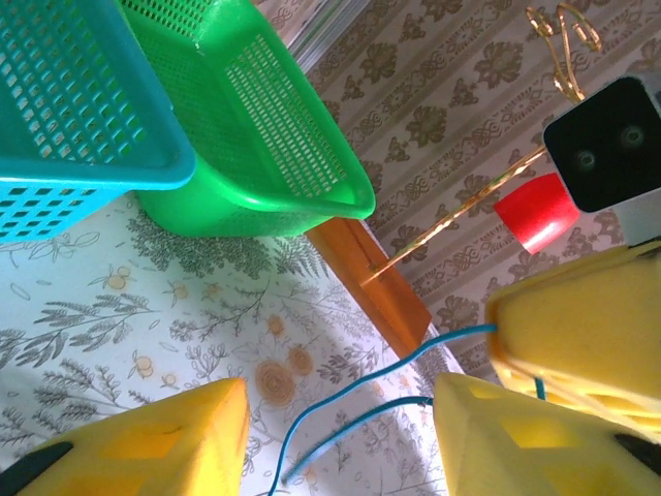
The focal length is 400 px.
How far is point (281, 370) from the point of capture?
338 millimetres

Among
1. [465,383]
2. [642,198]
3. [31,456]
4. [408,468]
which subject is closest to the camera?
[31,456]

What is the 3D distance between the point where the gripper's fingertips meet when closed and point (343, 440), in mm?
280

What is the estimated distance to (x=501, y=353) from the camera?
0.318 feet

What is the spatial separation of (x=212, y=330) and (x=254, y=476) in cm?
10.8

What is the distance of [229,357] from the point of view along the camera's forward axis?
1.009 feet

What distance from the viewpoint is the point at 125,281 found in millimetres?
279

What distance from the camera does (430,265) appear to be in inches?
26.61

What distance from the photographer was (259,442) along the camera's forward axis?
0.930ft

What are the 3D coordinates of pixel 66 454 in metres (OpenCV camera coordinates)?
(-0.041, 0.032, 0.062)

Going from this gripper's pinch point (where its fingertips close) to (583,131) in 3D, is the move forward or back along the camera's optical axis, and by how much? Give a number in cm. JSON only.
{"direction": "forward", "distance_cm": 6.2}

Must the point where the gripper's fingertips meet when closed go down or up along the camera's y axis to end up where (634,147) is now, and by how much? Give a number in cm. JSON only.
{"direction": "up", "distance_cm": 7.1}

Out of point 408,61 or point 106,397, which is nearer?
point 106,397

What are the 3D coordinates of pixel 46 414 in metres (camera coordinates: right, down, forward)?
(-0.147, 0.085, 0.204)

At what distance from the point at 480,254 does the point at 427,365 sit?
0.686ft

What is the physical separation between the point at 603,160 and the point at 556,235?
0.40 metres

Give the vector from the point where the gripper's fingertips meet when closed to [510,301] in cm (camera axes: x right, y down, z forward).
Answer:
(4.2, -2.1, 0.5)

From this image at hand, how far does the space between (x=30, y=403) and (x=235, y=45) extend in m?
0.49

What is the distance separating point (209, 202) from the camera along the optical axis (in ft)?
0.93

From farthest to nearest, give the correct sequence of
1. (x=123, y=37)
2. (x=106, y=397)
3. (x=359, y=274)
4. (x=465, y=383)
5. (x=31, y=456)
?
1. (x=359, y=274)
2. (x=123, y=37)
3. (x=106, y=397)
4. (x=465, y=383)
5. (x=31, y=456)

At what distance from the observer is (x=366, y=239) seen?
1.863 ft

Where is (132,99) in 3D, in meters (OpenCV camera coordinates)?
(-0.124, -0.092, 0.246)

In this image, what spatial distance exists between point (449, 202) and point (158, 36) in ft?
1.54

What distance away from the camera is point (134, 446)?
2.82 inches

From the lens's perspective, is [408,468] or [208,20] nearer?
[408,468]

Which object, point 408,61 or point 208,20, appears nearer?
point 208,20

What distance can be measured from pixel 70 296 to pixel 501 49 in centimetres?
62.3
